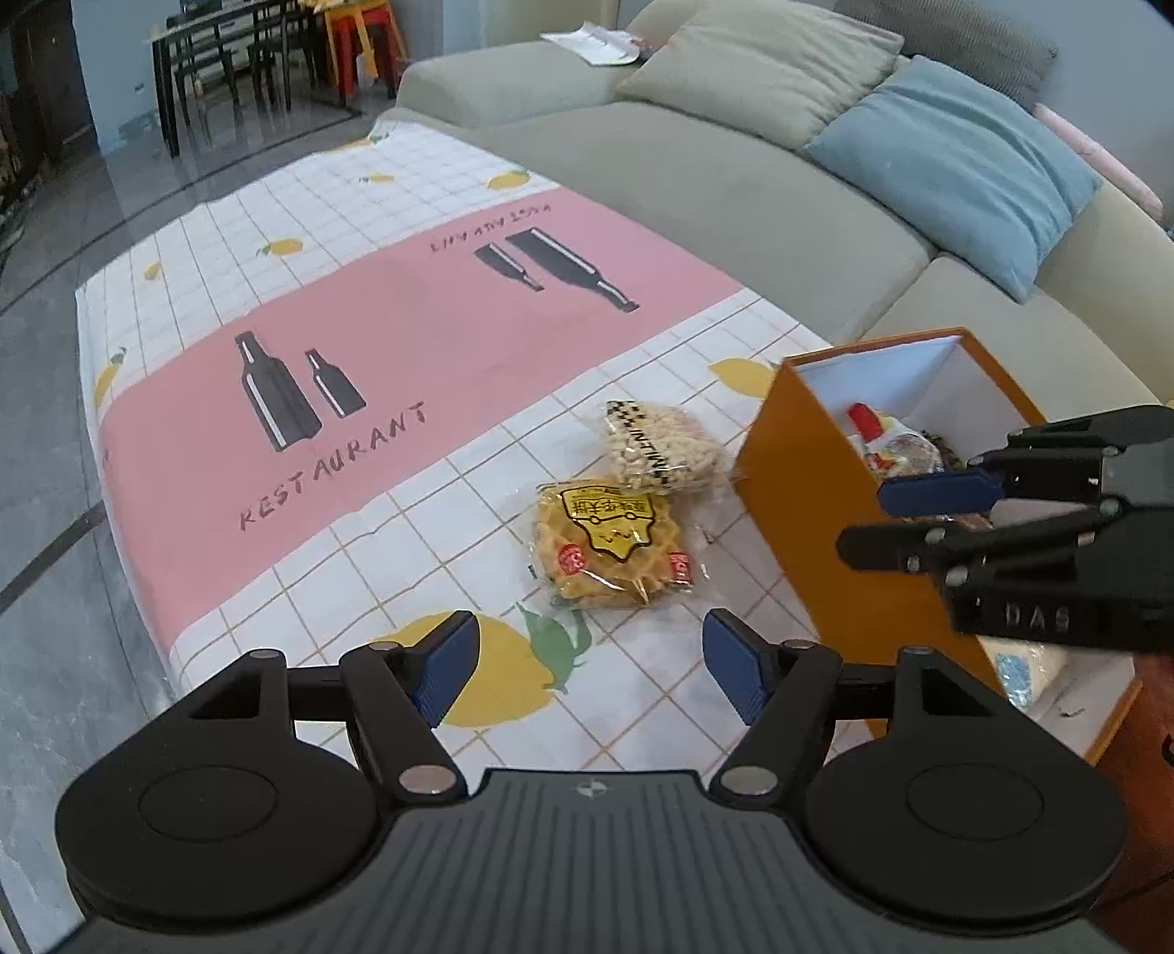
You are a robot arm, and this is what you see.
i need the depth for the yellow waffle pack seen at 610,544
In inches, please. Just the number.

12.3

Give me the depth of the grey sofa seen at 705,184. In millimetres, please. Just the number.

664

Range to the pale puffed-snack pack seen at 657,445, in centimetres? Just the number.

34.8

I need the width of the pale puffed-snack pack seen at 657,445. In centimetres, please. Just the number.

7.8

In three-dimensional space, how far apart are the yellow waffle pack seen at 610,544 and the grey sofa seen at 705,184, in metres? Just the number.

0.592

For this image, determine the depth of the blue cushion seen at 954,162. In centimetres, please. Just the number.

59.6

